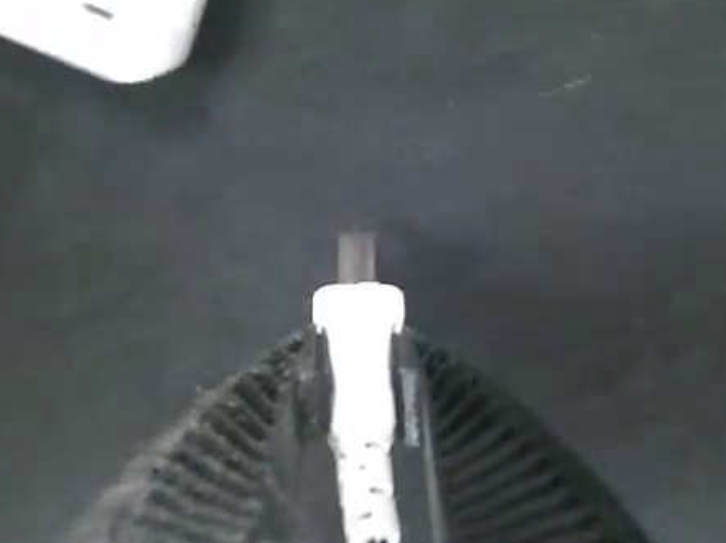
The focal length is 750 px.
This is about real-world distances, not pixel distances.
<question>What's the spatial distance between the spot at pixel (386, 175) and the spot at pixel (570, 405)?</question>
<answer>0.060 m.</answer>
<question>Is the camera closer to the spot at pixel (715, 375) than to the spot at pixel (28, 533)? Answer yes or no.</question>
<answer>Yes.</answer>
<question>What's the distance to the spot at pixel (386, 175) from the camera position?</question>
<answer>0.134 m.</answer>
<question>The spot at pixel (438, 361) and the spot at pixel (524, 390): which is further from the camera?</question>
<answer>The spot at pixel (524, 390).</answer>
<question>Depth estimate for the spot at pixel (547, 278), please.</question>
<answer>0.139 m.</answer>
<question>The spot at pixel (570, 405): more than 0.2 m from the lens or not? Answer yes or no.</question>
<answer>No.</answer>
